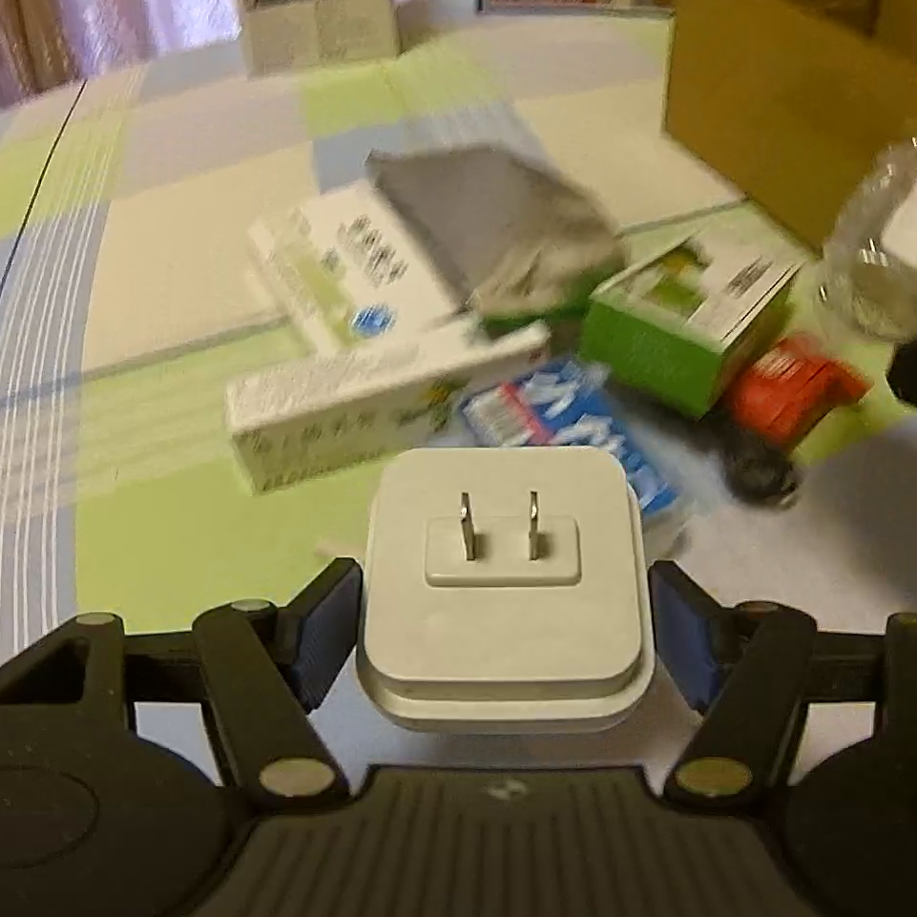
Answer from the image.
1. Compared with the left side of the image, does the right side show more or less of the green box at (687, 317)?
more
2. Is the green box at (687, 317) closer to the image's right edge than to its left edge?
yes
